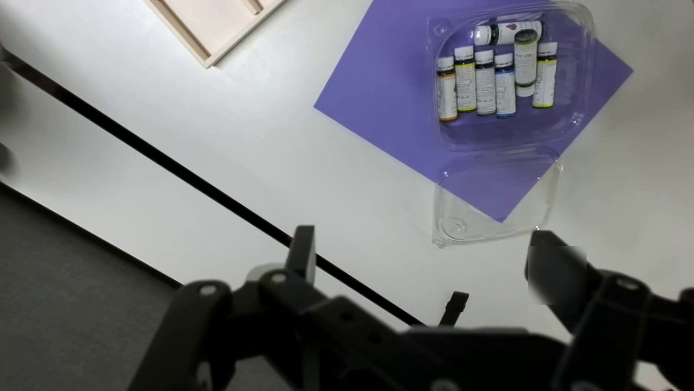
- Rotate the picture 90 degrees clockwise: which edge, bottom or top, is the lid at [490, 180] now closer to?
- Bottom.
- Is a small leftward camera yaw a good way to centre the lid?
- No.
